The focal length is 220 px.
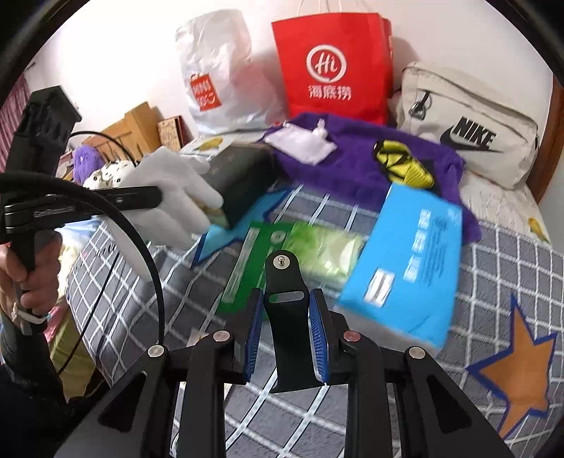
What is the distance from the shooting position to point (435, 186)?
264 millimetres

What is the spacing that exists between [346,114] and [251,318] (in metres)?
0.44

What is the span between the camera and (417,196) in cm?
18.9

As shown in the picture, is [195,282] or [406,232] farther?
[195,282]

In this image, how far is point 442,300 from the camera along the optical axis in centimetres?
12.1

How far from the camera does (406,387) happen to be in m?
0.05

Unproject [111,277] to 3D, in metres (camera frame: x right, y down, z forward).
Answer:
(-0.275, 0.059, 0.255)

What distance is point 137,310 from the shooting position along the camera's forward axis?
0.688 feet

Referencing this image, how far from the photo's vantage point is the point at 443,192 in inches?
9.57

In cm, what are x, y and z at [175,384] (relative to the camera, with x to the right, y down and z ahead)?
(-4.3, 5.6, 6.2)

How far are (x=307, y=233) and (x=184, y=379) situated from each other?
17.8 centimetres

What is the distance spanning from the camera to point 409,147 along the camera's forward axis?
0.33 m

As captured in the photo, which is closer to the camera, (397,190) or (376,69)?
(397,190)

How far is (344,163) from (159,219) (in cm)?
27.7

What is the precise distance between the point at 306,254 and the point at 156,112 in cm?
101.7

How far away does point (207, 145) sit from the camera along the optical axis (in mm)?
479

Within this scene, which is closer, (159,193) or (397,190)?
(159,193)
